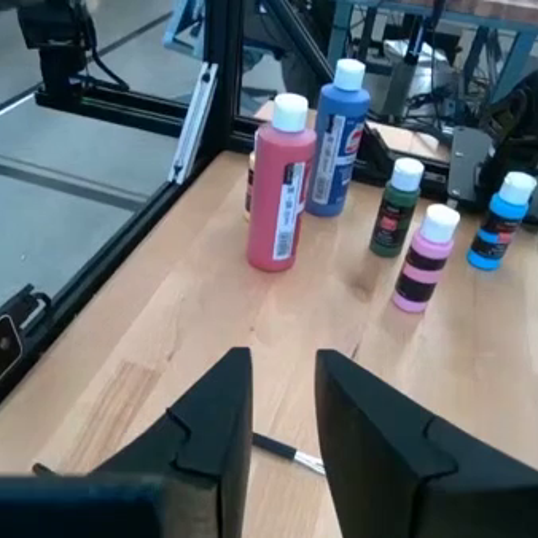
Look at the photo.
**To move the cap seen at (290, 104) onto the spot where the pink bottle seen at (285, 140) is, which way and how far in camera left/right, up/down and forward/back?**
left 0.3 cm, down 2.8 cm and forward 0.5 cm

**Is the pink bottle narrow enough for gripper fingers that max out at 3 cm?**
no

